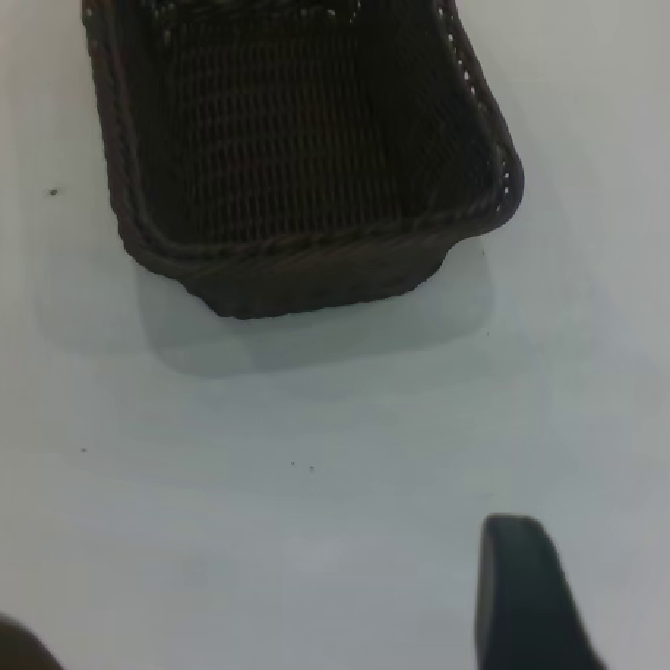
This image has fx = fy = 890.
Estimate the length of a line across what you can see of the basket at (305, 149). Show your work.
Actual size ≈ 19.7 cm
Edge pixels: (107, 159), (517, 159)
Size in the image = 517 − 107 = 410 px
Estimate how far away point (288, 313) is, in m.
0.502
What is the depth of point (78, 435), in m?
0.458
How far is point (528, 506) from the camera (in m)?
0.454
